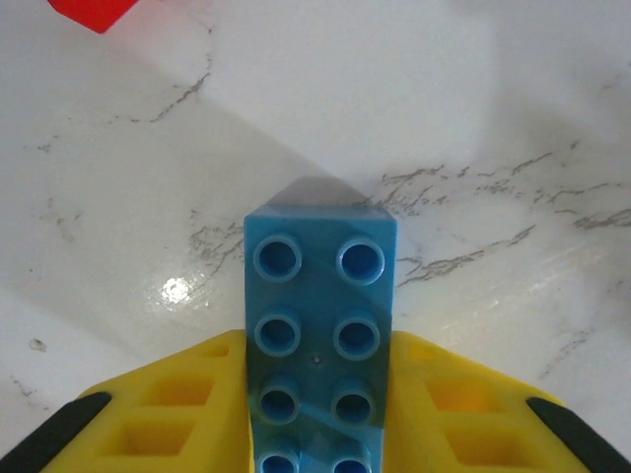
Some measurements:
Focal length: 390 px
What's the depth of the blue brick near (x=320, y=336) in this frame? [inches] The blue brick near (x=320, y=336) sits about 3.2 inches away.
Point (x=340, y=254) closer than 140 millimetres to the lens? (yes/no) yes
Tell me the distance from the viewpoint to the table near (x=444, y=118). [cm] I'd estimate 9.2 centimetres.
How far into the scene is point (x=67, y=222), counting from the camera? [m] Estimated at 0.102 metres.
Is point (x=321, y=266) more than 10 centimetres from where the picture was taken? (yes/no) no
